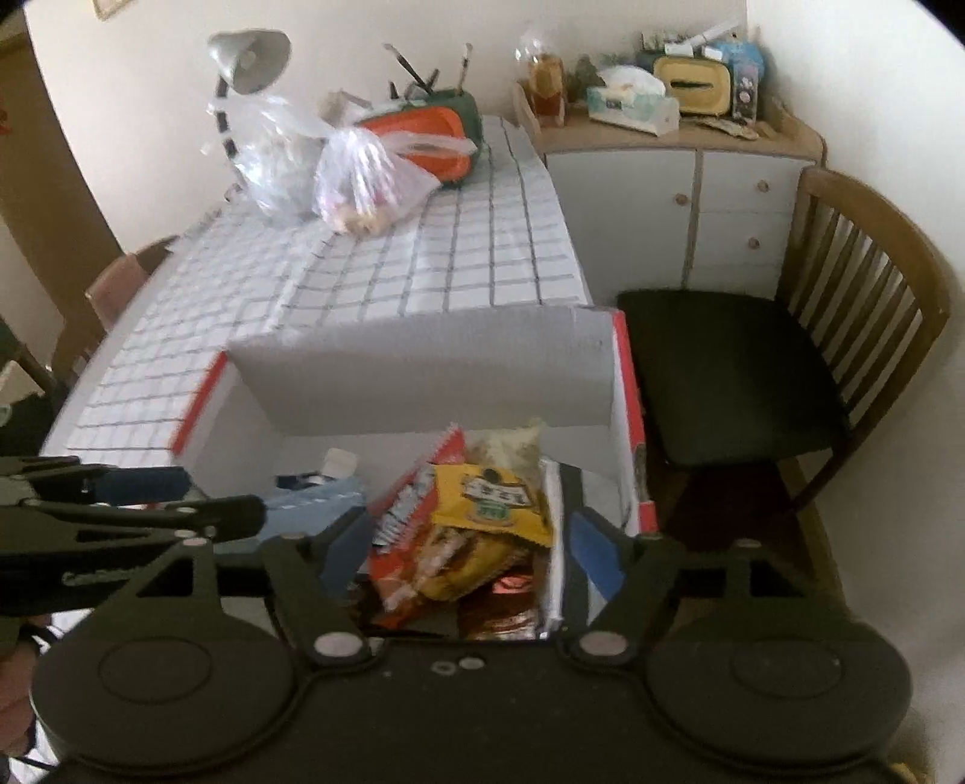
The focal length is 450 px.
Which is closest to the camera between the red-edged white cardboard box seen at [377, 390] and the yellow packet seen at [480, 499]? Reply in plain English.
Checking the red-edged white cardboard box seen at [377, 390] against the yellow packet seen at [480, 499], the one with less depth is the yellow packet.

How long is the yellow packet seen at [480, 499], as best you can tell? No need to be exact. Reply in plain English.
The estimated length of the yellow packet seen at [480, 499] is 5 centimeters.

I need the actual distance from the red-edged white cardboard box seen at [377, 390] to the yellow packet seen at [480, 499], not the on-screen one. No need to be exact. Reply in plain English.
A string stretched from the red-edged white cardboard box seen at [377, 390] to the yellow packet seen at [480, 499] would measure 14 centimeters.

